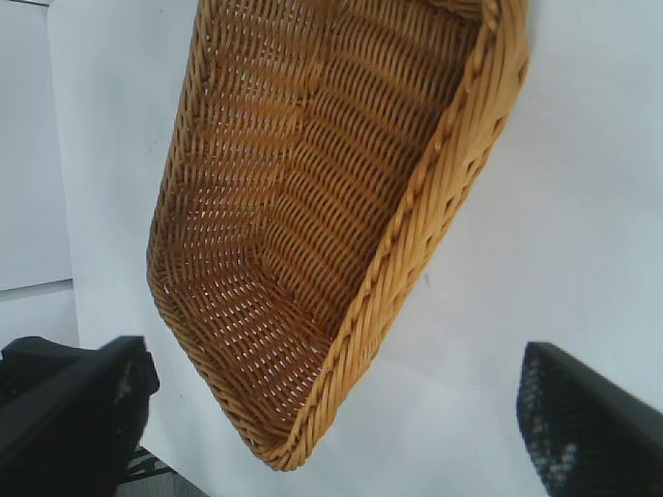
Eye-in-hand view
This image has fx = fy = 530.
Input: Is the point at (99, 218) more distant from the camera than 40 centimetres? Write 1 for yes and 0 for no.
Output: 1
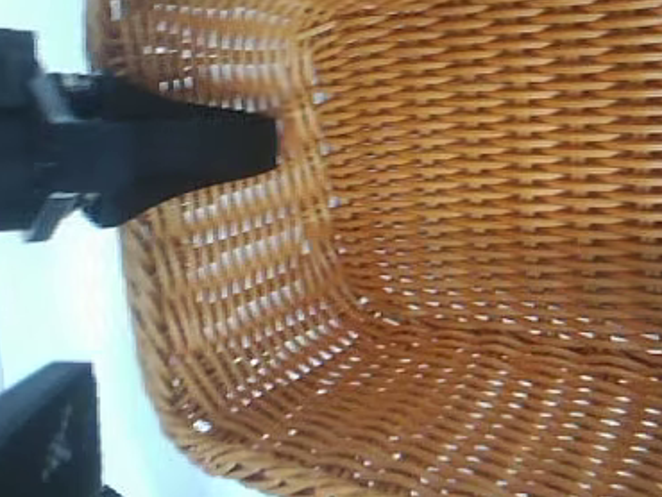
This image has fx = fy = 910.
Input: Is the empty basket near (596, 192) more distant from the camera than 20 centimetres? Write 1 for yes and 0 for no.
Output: 1
